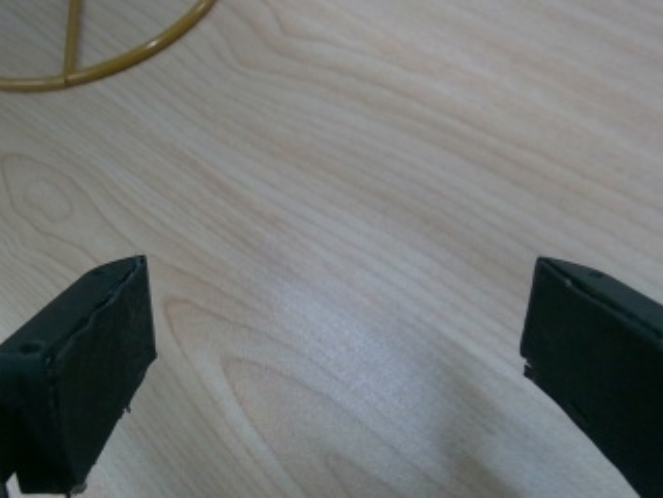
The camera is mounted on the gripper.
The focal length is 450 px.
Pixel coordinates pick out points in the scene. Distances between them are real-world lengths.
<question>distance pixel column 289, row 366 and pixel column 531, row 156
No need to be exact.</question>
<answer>12cm.</answer>
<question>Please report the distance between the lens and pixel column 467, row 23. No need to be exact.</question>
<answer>20cm.</answer>
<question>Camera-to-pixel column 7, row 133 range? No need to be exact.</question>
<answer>18cm.</answer>
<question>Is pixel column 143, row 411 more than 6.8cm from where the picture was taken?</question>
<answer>Yep.</answer>
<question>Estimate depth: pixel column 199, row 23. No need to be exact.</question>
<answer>21cm.</answer>
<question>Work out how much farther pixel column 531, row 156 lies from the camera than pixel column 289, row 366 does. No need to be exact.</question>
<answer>3cm.</answer>
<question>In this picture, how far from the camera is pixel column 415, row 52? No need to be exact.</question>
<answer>19cm.</answer>
